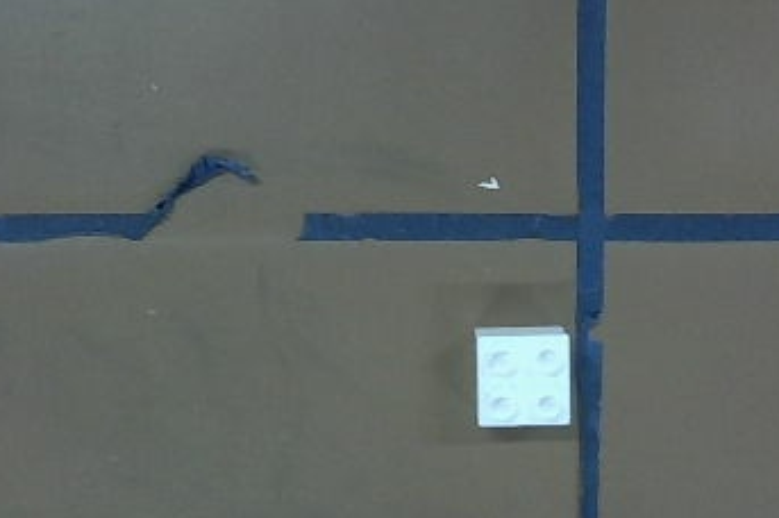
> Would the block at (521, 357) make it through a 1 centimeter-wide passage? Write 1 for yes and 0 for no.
0
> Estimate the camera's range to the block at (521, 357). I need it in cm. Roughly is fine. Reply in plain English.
The block at (521, 357) sits about 36 centimeters away.
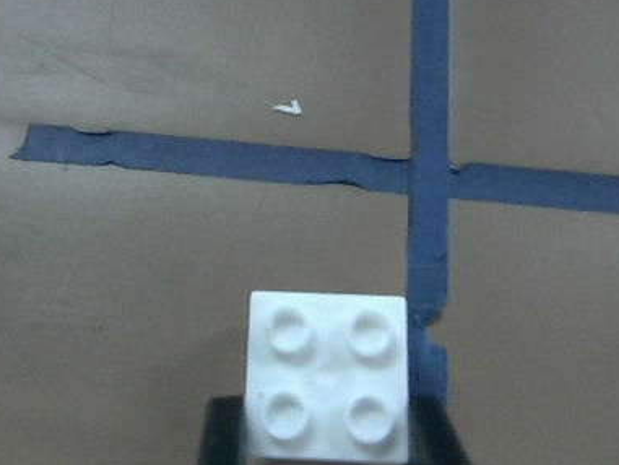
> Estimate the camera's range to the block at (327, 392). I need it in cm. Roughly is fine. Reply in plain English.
The block at (327, 392) sits about 15 centimeters away.
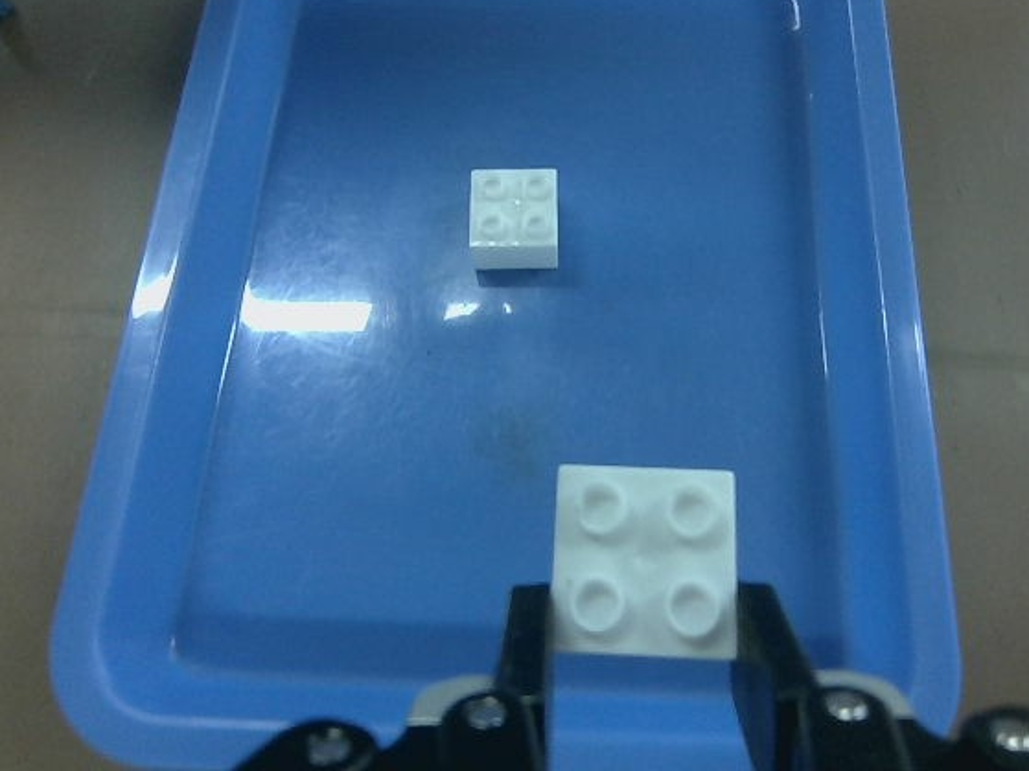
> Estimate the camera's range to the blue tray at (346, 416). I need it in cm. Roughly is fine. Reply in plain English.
The blue tray at (346, 416) sits about 30 centimeters away.
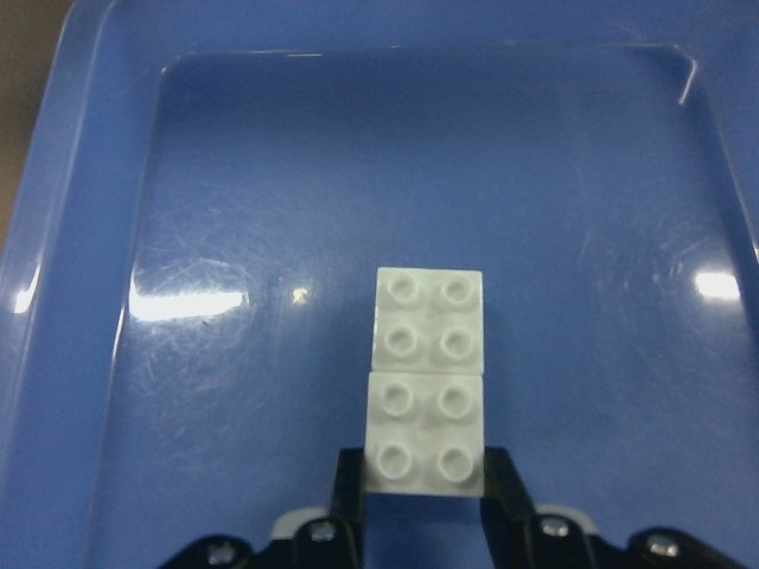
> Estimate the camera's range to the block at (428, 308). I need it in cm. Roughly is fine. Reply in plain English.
The block at (428, 308) sits about 16 centimeters away.
